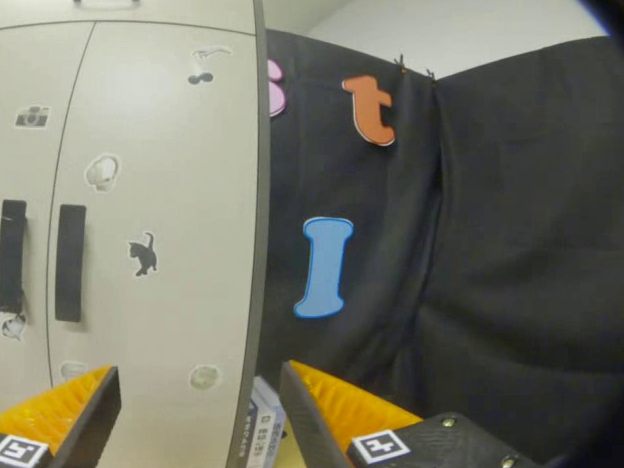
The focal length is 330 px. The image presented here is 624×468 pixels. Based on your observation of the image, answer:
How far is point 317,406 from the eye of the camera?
117 millimetres

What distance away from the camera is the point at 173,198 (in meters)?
0.355

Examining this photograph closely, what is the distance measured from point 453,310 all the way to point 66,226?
3.045 feet

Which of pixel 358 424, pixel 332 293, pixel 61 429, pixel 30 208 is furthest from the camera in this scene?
pixel 332 293

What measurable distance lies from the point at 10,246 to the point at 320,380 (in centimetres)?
36.8

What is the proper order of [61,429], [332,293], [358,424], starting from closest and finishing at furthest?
[61,429] < [358,424] < [332,293]

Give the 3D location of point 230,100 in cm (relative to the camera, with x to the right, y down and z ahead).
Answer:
(-9.6, -20.3, 38.3)

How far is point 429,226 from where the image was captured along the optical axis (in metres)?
0.938

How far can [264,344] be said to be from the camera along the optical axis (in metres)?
0.815

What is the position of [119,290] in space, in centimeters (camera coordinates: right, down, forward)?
(-22.7, 8.0, 32.7)

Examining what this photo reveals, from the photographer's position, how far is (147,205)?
0.343 meters

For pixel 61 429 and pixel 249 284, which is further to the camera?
pixel 249 284

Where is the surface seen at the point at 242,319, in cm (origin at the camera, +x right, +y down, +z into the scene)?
(-8.4, 12.5, 39.1)

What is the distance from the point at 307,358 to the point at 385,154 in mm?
697

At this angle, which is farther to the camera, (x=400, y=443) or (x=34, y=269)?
(x=34, y=269)

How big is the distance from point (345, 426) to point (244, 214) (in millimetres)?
325

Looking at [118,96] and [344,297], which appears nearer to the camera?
[118,96]

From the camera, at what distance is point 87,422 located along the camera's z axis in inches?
3.06

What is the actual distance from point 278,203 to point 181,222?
44.3 centimetres

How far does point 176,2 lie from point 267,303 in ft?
2.572

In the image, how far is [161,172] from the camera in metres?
0.350

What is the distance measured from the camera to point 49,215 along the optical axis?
0.295 meters

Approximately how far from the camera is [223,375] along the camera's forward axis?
0.383 metres
